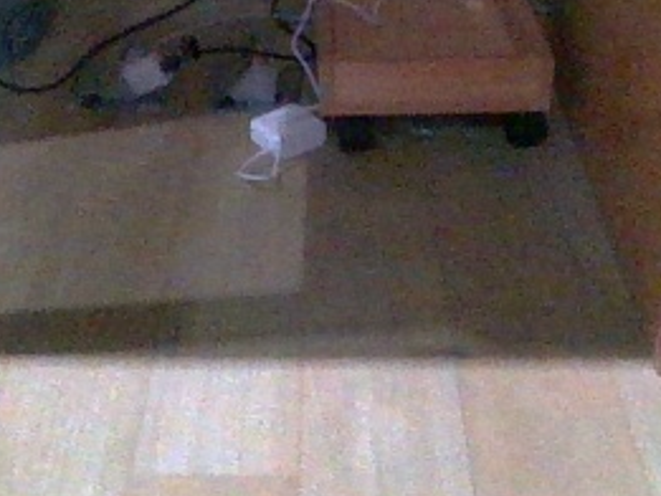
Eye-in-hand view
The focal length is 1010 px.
[INFO] farther from camera (the spot at pixel 403,408 vs the spot at pixel 54,198): the spot at pixel 54,198
[INFO] the spot at pixel 226,398 distance from the spot at pixel 295,221: 9.6 inches
[INFO] the spot at pixel 295,221 distance from lens: 40.5 inches
